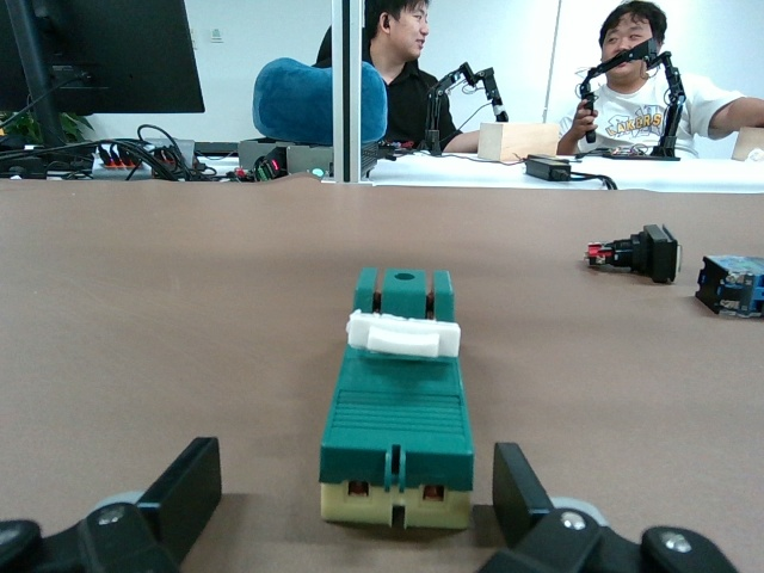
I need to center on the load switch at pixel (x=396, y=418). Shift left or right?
Right
